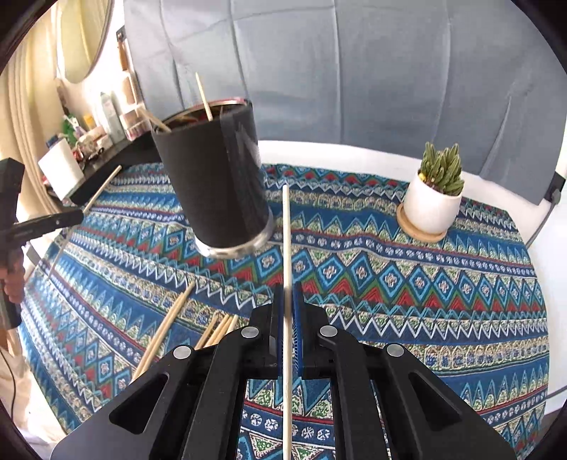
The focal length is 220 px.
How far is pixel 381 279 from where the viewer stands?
22.0 centimetres

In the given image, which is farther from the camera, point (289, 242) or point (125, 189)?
point (125, 189)

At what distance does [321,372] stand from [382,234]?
23.2cm

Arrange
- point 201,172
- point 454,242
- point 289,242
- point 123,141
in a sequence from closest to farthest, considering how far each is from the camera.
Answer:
point 289,242, point 201,172, point 454,242, point 123,141

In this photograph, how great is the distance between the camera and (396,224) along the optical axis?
272mm

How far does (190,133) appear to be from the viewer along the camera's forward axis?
154 millimetres

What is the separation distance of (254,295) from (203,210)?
0.104 m

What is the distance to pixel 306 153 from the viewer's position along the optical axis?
1.534ft

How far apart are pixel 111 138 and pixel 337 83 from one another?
77.1 centimetres

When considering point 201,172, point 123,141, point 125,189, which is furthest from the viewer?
point 123,141

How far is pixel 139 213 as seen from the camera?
0.354m

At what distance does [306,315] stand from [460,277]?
23.8 centimetres

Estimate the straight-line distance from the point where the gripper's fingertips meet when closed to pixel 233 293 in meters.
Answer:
0.113

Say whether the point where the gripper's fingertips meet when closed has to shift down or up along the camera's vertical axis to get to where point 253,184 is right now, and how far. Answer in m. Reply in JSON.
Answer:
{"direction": "up", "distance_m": 0.090}

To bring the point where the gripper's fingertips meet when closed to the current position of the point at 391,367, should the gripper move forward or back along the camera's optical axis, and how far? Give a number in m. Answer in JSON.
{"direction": "back", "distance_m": 0.073}

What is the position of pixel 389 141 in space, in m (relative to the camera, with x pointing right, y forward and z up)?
(0.219, 0.378, 0.192)

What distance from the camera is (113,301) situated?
0.223 m

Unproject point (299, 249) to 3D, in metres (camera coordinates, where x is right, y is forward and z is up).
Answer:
(0.020, 0.258, -0.017)

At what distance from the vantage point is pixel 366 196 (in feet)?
1.014

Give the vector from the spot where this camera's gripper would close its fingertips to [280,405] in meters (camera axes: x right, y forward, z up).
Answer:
(-0.002, 0.012, -0.106)

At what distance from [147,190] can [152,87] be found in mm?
342

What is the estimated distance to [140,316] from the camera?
209 millimetres

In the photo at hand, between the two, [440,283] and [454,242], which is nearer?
[440,283]

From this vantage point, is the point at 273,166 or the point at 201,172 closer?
the point at 201,172

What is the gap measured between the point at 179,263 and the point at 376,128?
0.421 m

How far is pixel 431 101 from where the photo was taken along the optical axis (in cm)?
27.7

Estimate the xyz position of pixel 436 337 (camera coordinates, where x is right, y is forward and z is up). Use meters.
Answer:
(0.155, 0.161, -0.103)
